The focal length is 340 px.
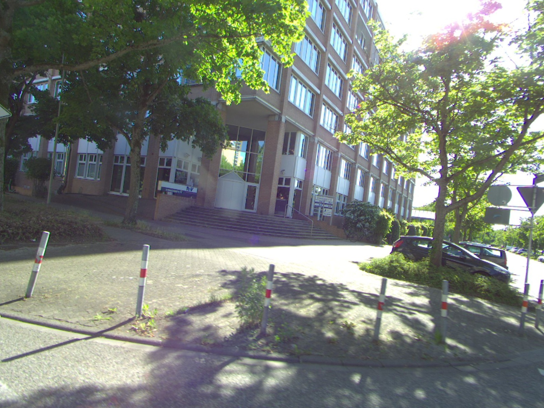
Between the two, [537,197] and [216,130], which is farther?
[216,130]

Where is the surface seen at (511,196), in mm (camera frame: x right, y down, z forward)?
(6558, -204, 9222)

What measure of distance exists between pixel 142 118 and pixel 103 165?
55.5 feet

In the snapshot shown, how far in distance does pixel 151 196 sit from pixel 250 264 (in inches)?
707

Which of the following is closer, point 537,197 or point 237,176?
point 537,197

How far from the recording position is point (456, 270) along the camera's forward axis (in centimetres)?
1144

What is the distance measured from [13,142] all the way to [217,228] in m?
12.9

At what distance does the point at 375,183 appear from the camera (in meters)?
45.6

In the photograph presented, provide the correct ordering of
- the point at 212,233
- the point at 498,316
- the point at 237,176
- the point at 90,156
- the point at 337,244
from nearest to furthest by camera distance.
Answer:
the point at 498,316
the point at 212,233
the point at 337,244
the point at 237,176
the point at 90,156

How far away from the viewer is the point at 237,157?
27.1 meters

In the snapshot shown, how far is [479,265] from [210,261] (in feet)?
29.4

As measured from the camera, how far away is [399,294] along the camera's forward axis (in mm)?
7868

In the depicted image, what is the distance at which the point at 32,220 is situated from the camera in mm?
7860

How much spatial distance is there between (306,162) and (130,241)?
1955 cm

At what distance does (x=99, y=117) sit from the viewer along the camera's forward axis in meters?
13.1

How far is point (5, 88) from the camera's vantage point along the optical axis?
8.31 meters

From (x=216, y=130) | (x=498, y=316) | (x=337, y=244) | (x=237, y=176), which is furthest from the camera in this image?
(x=237, y=176)

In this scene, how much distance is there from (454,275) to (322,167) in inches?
815

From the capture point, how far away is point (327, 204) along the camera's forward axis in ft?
83.8

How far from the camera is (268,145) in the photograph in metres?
22.9

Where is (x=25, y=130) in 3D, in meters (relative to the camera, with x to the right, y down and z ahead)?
(-15.55, -4.46, 21.24)

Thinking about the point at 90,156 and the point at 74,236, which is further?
the point at 90,156

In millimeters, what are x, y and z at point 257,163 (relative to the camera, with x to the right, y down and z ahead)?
(-1245, -3455, 29924)
